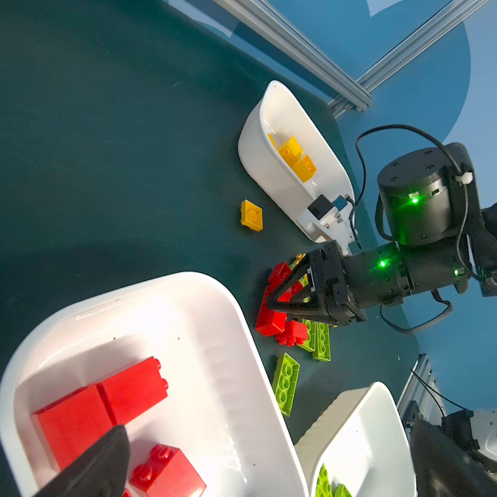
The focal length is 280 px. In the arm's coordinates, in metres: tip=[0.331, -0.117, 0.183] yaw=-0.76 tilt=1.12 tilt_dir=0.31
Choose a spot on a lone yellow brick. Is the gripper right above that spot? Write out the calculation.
Lone yellow brick: at (251, 215)
Going straight down, the gripper lands at: (101, 423)
Error right in the picture ≈ 0.124 m
Error up in the picture ≈ 0.225 m
Picture right, in the arm's axes = (cos(yaw), sin(yaw)) = (cos(-0.76), sin(-0.76)) = (0.725, -0.689)
Picture up, in the arm's axes = (-sin(yaw), cos(yaw)) = (0.689, 0.725)
Move = error right × picture right + error up × picture up = 0.124 × (0.725, -0.689) + 0.225 × (0.689, 0.725) = (0.245, 0.078) m
New position = tip + move = (0.331, -0.117) + (0.245, 0.078) = (0.576, -0.039) m
Length of the move = √(0.245² + 0.078²) = 0.257 m
Lined up (within 0.02 m)? 0.257 ≥ 0.02, so no
